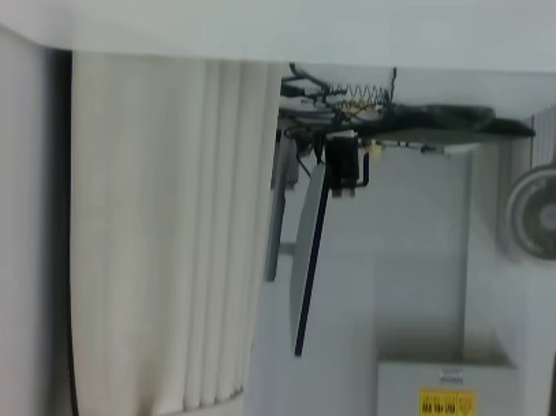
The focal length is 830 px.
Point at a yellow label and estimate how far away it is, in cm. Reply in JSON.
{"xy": [446, 411], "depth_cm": 240.0}
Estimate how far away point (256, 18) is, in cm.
55.3
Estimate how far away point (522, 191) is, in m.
1.923
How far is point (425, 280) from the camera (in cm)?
243.6
